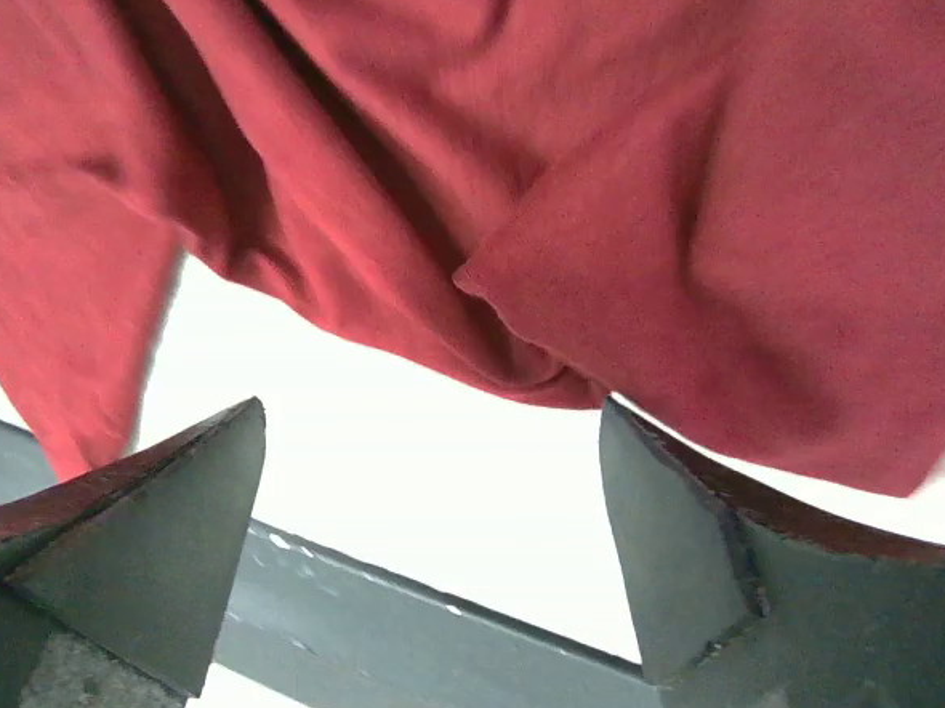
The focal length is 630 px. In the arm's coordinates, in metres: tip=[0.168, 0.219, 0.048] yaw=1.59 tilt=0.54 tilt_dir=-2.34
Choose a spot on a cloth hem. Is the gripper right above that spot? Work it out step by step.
Cloth hem: at (567, 263)
Spot straight below the gripper: (474, 360)
Gap right in the picture ≈ 0.022 m
Gap up in the picture ≈ 0.030 m
Picture right, in the arm's axes = (cos(yaw), sin(yaw)) = (cos(1.59), sin(1.59)) = (-0.019, 1.000)
Picture up, in the arm's axes = (-sin(yaw), cos(yaw)) = (-1.000, -0.019)
Move = gap right × picture right + gap up × picture up = 0.022 × (-0.019, 1.000) + 0.030 × (-1.000, -0.019) = (-0.030, 0.021) m
Goal = tip + move = (0.168, 0.219) + (-0.030, 0.021) = (0.138, 0.240) m
Distance to move = √((-0.030)² + 0.021²) = 0.037 m
Lined up (within 0.02 m)? 0.037 ≥ 0.02, so no
